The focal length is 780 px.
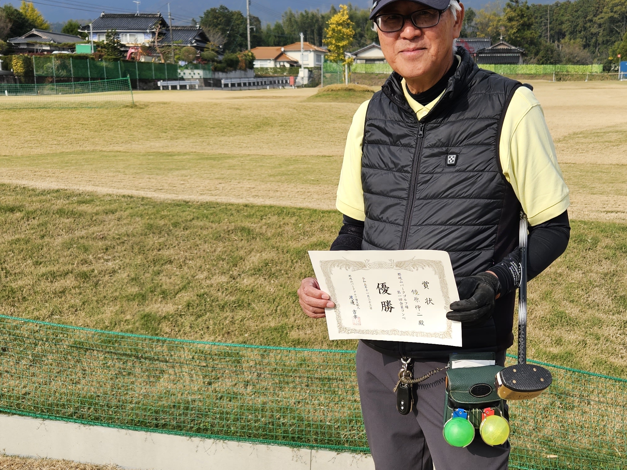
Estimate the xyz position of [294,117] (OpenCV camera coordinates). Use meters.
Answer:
(-0.63, -4.35, 29.61)

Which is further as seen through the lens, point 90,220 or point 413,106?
point 90,220

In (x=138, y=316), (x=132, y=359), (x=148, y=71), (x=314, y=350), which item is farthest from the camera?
(x=148, y=71)

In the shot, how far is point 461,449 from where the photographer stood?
2280mm

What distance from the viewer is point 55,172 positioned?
1437 centimetres

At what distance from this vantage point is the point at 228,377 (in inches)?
248

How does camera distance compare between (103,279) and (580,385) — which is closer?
(580,385)

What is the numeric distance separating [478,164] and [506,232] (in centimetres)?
25

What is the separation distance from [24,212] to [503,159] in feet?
29.5

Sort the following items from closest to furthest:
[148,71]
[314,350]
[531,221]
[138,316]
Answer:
[531,221] → [314,350] → [138,316] → [148,71]

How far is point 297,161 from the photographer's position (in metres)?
17.3

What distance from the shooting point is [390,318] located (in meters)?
2.40

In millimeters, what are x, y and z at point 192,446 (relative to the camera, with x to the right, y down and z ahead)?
(-723, 1283, 4759)

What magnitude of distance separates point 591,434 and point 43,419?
374 centimetres

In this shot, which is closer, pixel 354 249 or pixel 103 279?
pixel 354 249

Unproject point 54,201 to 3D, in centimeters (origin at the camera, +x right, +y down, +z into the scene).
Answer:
(-336, -42, 1070)

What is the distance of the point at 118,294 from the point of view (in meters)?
8.28

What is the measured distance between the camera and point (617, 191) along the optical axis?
12597mm

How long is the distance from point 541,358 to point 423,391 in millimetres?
4767

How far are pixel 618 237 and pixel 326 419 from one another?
482cm

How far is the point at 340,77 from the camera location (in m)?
64.0

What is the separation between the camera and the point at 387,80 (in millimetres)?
2658

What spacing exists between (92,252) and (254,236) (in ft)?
5.98
